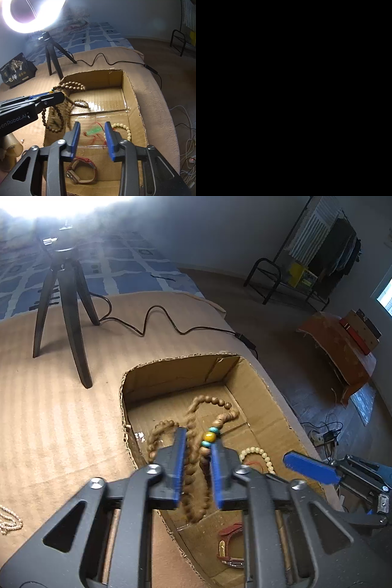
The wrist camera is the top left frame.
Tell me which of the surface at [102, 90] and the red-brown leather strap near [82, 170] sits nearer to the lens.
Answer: red-brown leather strap near [82, 170]
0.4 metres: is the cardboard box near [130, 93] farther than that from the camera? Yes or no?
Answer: no
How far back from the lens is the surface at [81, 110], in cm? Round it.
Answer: 23
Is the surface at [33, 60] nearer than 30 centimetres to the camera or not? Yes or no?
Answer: no
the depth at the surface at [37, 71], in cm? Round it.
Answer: 41
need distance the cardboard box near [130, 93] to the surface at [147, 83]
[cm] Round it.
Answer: 13
